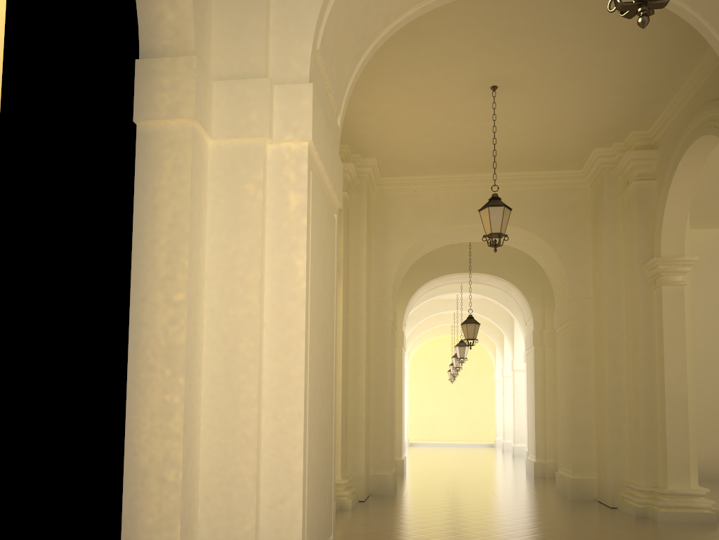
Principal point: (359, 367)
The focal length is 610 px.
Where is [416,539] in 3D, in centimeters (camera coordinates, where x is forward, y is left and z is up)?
(810, -75, -225)

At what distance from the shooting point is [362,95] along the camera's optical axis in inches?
378

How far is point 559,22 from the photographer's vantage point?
778 centimetres

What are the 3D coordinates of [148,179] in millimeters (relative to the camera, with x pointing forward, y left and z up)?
(4116, 1413, 1261)

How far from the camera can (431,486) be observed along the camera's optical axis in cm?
1430

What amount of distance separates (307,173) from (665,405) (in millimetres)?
8037

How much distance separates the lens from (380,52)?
846cm

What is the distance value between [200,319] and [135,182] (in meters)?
1.00

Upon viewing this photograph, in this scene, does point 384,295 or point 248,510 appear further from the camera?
point 384,295

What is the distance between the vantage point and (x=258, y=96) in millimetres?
4351

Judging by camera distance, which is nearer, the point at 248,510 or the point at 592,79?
the point at 248,510

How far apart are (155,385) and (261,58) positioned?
8.04 ft

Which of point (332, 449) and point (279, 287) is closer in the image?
point (279, 287)

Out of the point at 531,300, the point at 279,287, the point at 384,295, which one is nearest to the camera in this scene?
the point at 279,287

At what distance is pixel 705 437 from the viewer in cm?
1613

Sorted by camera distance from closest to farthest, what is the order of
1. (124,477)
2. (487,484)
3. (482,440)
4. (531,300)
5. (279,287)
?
(124,477), (279,287), (487,484), (531,300), (482,440)

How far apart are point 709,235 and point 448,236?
26.4 feet

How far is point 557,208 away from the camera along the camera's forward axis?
12.6 meters

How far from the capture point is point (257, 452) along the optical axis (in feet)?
13.8

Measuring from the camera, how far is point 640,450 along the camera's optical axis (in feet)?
34.4

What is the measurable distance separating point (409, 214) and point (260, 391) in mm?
9491

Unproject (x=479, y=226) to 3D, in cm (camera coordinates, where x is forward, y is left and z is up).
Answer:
(1298, -253, 300)

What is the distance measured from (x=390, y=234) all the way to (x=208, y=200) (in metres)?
8.92
